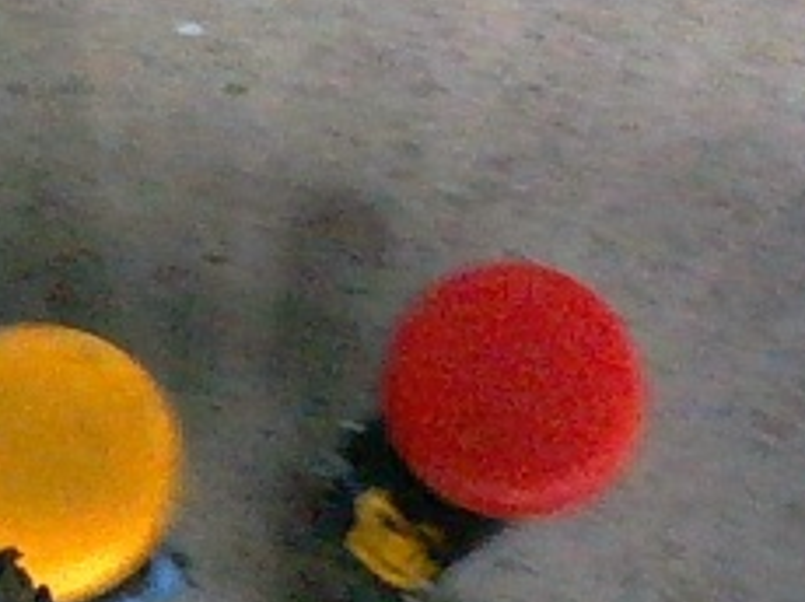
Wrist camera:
The red round cap at (516,379): which way does the yellow button at (33,442) have to move to get there, right or left?
A) right
B) left
A
Does the red round cap at (516,379) stay within the width that fits between gripper fingers opened to 4.7 centimetres?
A) No
B) Yes
B
